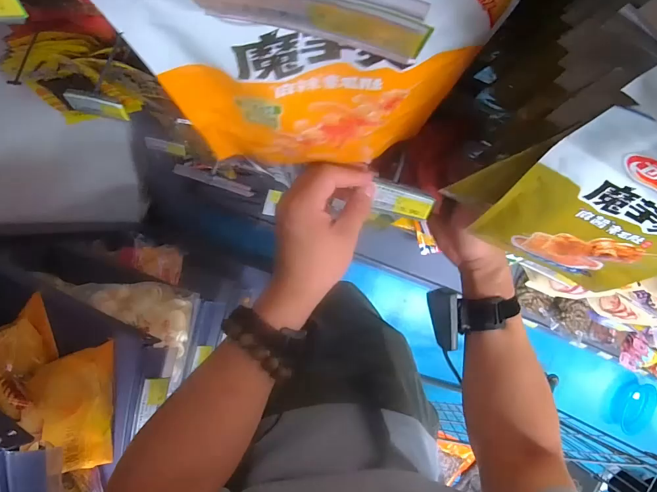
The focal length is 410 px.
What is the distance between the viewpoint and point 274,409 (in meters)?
0.52

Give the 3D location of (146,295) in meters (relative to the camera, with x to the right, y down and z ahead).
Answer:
(-0.284, 0.072, 0.586)

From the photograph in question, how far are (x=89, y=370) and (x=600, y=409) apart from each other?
1.97 metres

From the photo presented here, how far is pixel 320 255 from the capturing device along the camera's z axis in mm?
378

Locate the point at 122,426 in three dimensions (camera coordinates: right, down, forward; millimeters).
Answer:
(-256, 216, 417)

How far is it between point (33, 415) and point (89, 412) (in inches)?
2.95

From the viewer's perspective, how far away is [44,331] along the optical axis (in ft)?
1.27

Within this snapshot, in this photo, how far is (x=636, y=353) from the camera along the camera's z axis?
3.804 feet

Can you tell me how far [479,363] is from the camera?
0.41 m

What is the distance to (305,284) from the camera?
38.1 cm

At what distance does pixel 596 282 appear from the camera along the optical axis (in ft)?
1.10

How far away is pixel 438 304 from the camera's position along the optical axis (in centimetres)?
44.3

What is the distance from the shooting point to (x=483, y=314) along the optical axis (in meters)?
0.41

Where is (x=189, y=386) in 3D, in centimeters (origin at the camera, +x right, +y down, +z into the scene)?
(-13.3, 13.2, 35.4)
